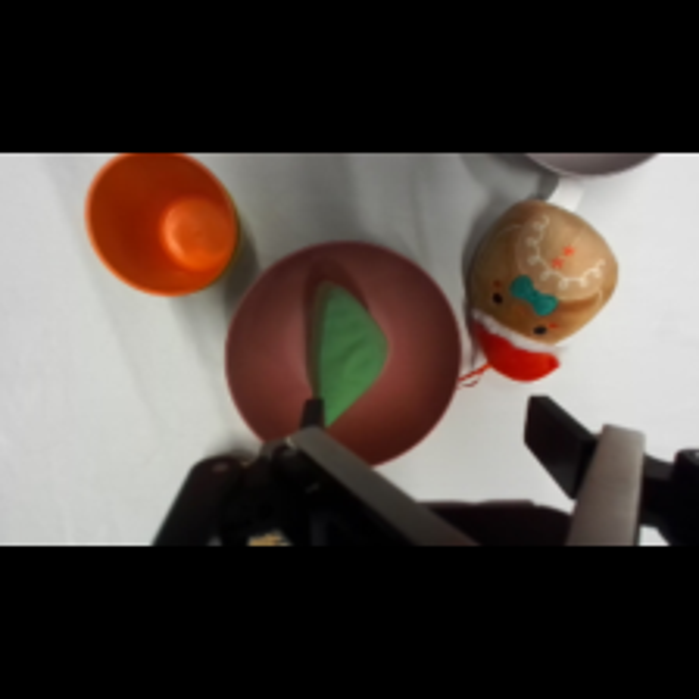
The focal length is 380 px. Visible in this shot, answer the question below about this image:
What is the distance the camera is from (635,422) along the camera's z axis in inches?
15.09

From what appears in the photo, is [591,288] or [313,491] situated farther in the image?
[591,288]

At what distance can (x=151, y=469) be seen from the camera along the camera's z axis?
0.344 meters

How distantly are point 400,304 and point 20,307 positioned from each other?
30.7 centimetres

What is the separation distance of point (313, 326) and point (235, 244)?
0.109 metres

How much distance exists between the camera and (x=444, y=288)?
33.5 centimetres

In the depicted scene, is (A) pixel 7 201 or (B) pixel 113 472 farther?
(B) pixel 113 472

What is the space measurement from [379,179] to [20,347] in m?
0.325

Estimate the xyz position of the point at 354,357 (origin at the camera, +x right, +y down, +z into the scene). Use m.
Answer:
(0.003, 0.003, 0.314)

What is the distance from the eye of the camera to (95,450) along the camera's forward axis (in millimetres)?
335

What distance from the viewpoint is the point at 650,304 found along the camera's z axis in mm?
357

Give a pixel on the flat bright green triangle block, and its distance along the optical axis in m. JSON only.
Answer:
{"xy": [347, 357], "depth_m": 0.312}

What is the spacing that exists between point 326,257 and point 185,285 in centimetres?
10.0

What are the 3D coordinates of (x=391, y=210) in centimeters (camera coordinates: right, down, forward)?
(3.4, -12.1, 31.6)

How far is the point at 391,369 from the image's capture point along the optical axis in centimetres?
33.6

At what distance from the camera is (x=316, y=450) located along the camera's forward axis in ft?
0.323

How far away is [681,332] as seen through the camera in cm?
36.7

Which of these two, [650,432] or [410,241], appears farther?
[650,432]
